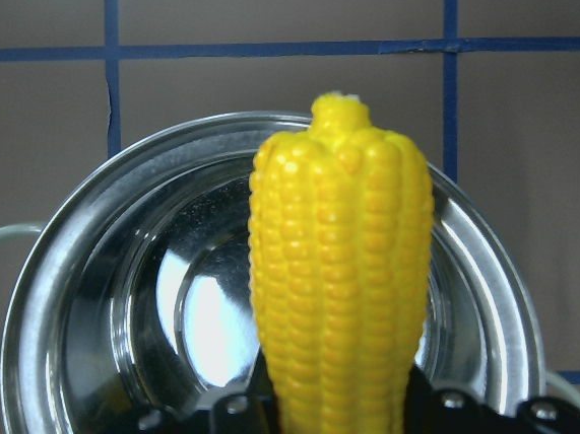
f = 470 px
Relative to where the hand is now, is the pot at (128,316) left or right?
left

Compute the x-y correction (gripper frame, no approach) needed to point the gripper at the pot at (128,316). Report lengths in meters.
left: 0.110, down: 0.027

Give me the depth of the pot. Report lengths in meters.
0.275

